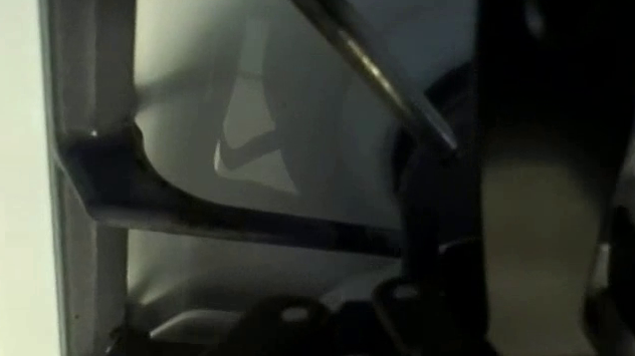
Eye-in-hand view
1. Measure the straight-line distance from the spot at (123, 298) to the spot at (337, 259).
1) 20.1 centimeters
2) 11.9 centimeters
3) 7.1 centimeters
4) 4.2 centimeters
3
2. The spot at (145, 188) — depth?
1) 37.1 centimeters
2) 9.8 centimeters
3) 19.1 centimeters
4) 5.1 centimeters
3
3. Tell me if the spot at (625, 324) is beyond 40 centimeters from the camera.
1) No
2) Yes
1
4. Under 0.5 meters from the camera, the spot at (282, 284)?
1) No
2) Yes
2
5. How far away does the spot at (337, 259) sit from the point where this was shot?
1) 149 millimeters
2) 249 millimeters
2
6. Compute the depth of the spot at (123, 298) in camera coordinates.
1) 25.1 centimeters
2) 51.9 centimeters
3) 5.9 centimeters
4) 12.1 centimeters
1
